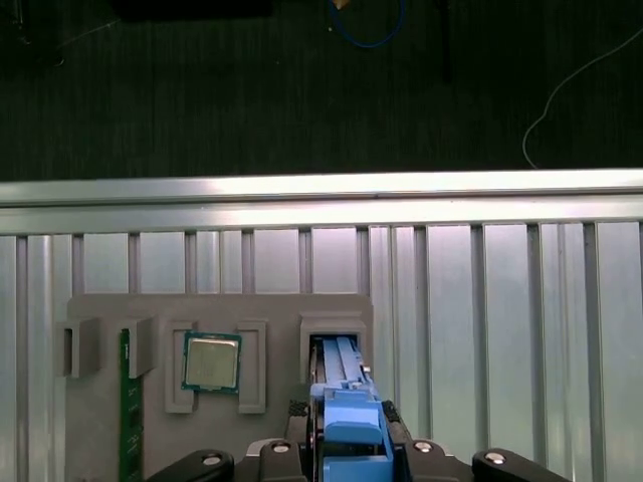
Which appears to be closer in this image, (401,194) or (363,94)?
(401,194)

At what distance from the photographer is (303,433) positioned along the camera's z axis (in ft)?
0.400

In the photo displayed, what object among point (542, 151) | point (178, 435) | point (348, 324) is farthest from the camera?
point (542, 151)

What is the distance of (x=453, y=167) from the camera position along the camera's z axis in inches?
43.55

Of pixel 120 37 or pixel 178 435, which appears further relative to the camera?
pixel 120 37

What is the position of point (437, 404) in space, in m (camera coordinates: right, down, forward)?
(0.079, 0.109, 0.271)

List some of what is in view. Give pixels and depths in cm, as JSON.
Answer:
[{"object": "green memory stick", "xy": [126, 412], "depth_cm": 24.3}, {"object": "blue rail", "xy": [352, 433], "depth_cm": 11.6}, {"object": "CPU chip", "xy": [212, 363], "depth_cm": 25.1}]

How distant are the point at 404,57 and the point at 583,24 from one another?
51.9cm

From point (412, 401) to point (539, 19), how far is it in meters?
1.262

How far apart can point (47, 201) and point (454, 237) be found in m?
0.282

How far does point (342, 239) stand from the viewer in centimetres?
27.3

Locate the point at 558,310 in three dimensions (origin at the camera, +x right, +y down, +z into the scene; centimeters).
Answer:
(16.4, 4.5, 27.3)

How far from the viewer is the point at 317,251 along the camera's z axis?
273mm

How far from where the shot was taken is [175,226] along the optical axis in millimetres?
273

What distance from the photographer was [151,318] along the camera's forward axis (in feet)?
0.854

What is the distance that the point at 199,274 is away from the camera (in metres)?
0.272

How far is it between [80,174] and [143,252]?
1030 millimetres

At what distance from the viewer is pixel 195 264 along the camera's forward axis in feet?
0.893
